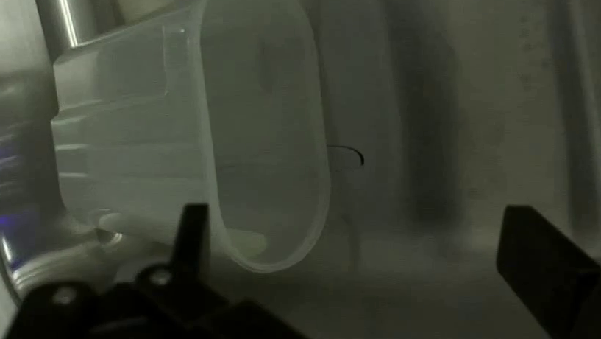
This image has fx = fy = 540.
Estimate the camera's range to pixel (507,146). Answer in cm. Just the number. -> 27.3
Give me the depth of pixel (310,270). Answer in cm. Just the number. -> 34.9
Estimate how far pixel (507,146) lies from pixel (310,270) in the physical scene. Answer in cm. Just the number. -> 14.3
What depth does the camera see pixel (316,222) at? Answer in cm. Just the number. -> 34.9
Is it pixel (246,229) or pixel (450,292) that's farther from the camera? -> pixel (246,229)
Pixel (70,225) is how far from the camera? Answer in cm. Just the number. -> 45.1
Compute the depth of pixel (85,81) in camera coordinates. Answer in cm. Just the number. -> 37.9
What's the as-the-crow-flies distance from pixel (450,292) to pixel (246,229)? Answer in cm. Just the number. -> 12.6
